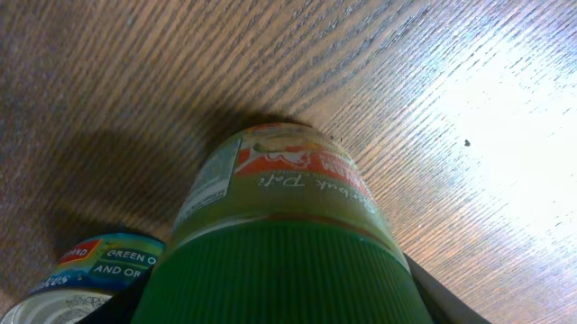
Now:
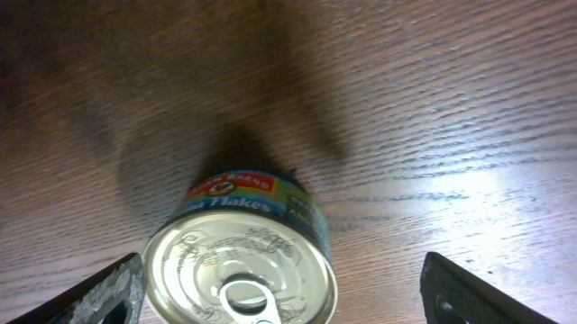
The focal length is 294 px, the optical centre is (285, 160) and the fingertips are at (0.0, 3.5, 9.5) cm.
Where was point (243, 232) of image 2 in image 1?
[65, 306]
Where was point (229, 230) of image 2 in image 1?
[53, 310]
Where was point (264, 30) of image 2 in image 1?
out of view
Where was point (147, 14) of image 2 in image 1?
out of view
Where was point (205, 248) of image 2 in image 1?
out of view
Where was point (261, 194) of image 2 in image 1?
[72, 265]
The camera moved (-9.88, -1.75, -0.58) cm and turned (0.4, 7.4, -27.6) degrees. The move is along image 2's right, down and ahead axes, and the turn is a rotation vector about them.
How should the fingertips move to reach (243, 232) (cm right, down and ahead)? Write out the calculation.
In image 1: (65, 306)
Lens distortion: small
Corrected for the turn = (65, 306) rotated by (-0.4, -7.4, 27.6) degrees = (-52, 183)
Parallax in x = -52 - 243 = -295 px
Pixels from centre = -52 - 285 = -337 px
Depth = (focal length × move right - pixels from centre × move ahead) / parallax = (294 × (-9.88) - (-337) × (-0.58)) / (-295) = (-2904.72 - 195.46) / (-295) = -3100.18 / (-295) = 10.5 cm
Right of the camera = (x - centre x) × depth / focal length = (243 - 285) × 10.5 / 294 = -1.5 cm
Down from the camera = (y - centre y) × depth / focal length = (232 - 160) × 10.5 / 294 = 2.6 cm
Offset = (right, down, depth) - fingertips = (-1.5, 2.6, 10.5) - (0.0, 3.5, 9.5) = (-1.5, -0.9, 1.0) cm
Between the fingers? maybe
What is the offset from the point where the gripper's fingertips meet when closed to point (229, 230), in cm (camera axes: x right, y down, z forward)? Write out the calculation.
In image 1: (53, 310)
Lens distortion: small
Corrected for the turn = (53, 310) rotated by (-0.4, -7.4, 27.6) degrees = (-69, 181)
Parallax in x = -69 - 229 = -298 px
Pixels from centre = -69 - 285 = -354 px
Depth = (focal length × move right - pixels from centre × move ahead) / parallax = (294 × (-9.88) - (-354) × (-0.58)) / (-298) = (-2904.72 - 205.32) / (-298) = -3110.04 / (-298) = 10.4 cm
Right of the camera = (x - centre x) × depth / focal length = (229 - 285) × 10.4 / 294 = -2.0 cm
Down from the camera = (y - centre y) × depth / focal length = (230 - 160) × 10.4 / 294 = 2.5 cm
Offset = (right, down, depth) - fingertips = (-2.0, 2.5, 10.4) - (0.0, 3.5, 9.5) = (-2.0, -1.0, 0.9) cm
Between the fingers? maybe
